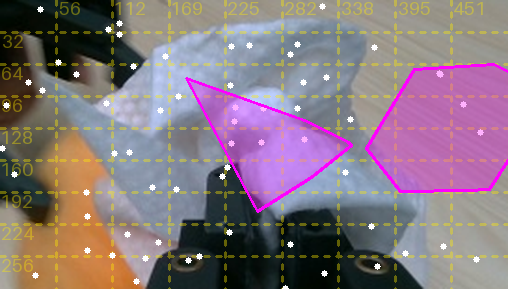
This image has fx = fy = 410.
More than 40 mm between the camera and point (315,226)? Yes.
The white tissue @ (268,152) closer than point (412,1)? Yes.
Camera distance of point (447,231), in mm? 223 mm.
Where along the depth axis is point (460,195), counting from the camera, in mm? 238 mm.
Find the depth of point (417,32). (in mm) 346 mm.
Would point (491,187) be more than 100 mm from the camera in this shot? Yes.
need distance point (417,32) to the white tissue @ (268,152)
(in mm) 299 mm.
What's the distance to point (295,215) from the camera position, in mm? 83 mm.
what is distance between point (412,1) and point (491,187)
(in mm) 204 mm.
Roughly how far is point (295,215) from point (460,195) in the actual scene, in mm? 190 mm.
